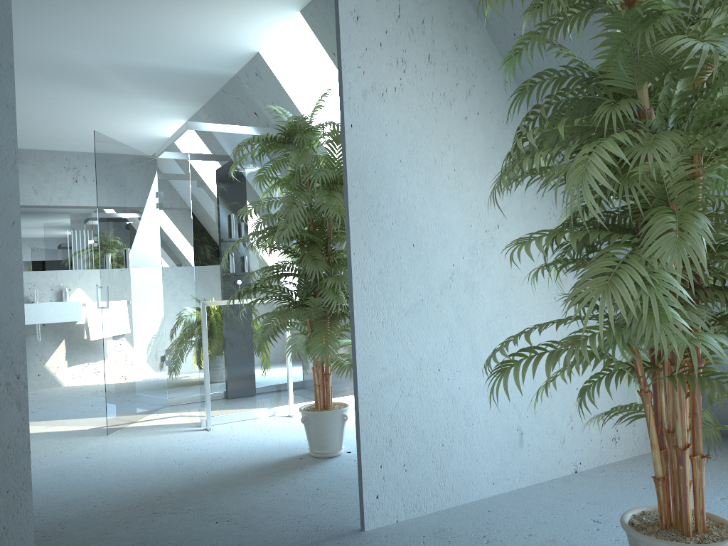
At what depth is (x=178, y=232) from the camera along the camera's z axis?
2092 millimetres

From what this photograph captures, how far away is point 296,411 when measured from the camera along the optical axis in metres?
2.28

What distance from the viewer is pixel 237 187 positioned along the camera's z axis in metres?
2.20

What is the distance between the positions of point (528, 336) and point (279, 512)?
1.17 meters

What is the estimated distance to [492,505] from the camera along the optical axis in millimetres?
2577

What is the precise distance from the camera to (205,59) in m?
2.16

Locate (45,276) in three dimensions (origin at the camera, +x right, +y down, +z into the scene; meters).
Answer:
(-0.96, 0.01, 1.89)

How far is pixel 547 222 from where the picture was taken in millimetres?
2914

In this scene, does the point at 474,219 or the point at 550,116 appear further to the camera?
the point at 474,219

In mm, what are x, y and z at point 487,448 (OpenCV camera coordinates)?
(526, 747, 2689)

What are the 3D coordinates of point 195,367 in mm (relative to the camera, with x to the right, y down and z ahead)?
(-563, 316, 2102)

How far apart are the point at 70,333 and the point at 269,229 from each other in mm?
732

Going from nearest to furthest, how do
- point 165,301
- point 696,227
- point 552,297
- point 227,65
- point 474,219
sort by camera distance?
1. point 696,227
2. point 165,301
3. point 227,65
4. point 474,219
5. point 552,297

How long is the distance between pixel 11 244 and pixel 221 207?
0.65m

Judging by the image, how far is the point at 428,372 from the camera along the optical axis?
2.55 meters

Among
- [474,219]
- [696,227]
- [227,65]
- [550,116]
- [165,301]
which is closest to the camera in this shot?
[696,227]

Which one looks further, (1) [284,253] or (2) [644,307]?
(1) [284,253]

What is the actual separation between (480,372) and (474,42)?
1425 mm

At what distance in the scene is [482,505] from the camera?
8.48ft

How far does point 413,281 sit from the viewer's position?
253 centimetres

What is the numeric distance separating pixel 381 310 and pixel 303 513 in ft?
2.62

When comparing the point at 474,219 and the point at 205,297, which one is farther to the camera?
the point at 474,219

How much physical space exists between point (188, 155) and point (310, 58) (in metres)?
0.61
